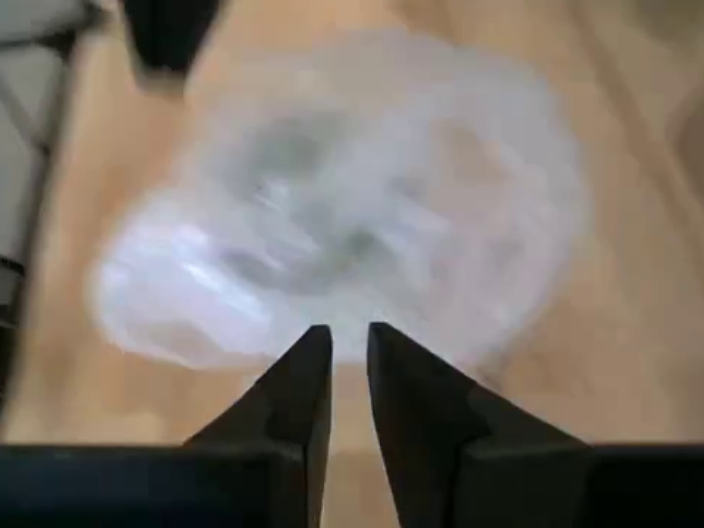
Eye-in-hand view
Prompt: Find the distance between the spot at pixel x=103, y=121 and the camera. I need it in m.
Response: 0.359 metres

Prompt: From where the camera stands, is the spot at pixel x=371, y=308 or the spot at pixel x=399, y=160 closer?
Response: the spot at pixel x=371, y=308

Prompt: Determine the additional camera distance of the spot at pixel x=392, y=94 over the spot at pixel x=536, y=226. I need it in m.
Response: 0.057 metres

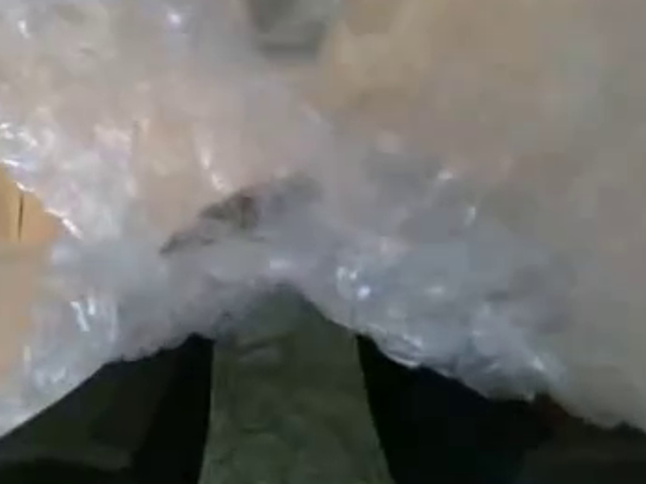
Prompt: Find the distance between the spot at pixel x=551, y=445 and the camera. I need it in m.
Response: 0.062 metres

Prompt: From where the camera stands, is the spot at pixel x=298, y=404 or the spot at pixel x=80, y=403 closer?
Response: the spot at pixel x=80, y=403

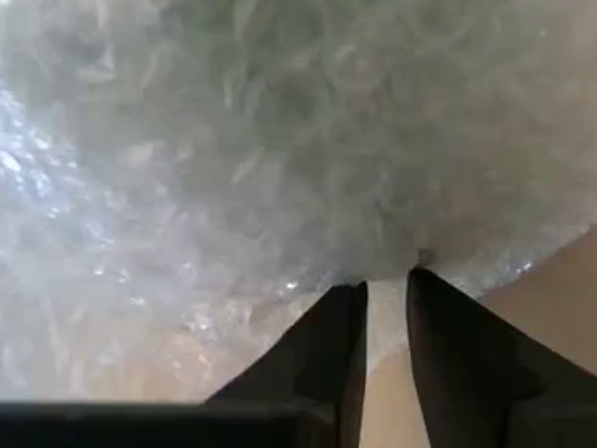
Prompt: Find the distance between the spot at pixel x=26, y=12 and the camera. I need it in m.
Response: 0.086 metres

